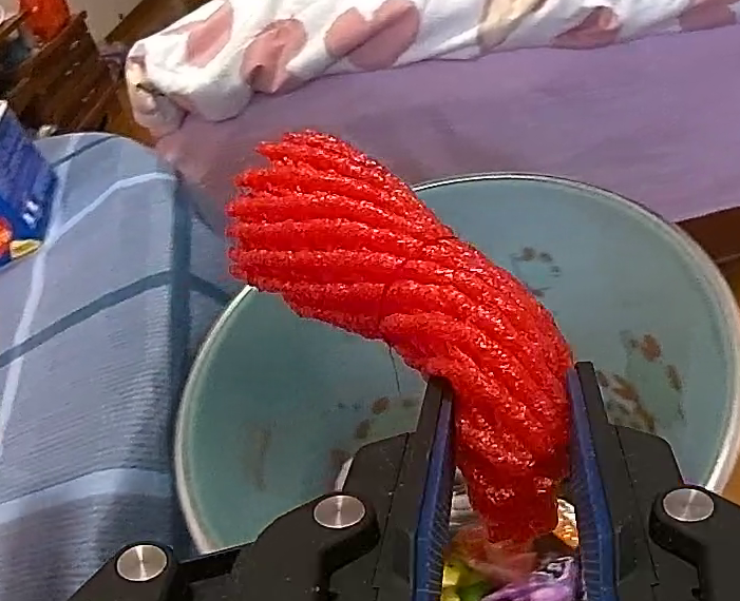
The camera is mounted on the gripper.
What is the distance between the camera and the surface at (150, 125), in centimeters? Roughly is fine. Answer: The surface at (150, 125) sits about 84 cm away.
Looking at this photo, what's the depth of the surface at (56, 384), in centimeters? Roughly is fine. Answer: Its depth is about 28 cm.
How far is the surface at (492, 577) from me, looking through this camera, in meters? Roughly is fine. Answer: That's 0.28 m.
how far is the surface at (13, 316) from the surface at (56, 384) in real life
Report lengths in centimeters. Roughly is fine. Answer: roughly 9 cm
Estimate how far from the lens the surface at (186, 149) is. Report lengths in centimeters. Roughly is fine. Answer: Somewhere near 84 cm.
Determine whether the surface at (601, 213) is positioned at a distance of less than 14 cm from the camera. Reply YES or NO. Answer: NO
